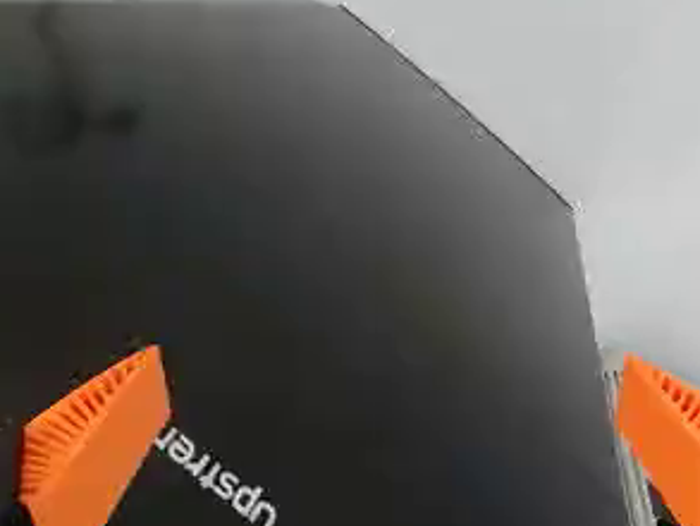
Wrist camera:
Say the depth of the surface at (99, 259).
About 0.230 meters.

Can you tell how much farther the camera is from the surface at (548, 84) than from the surface at (96, 417)?
About 0.646 meters.

Range to the surface at (299, 314)?
About 0.275 meters.

The surface at (80, 417) or the surface at (187, 455), farther from camera?
The surface at (187, 455).

Could you estimate how far the surface at (283, 429) is from the camera?
About 0.225 meters.

What is the distance between the surface at (548, 84) and the surface at (187, 455), measured point to point?
About 0.759 meters.

how far is the surface at (80, 417) from the surface at (299, 314) in real life
About 0.131 meters.

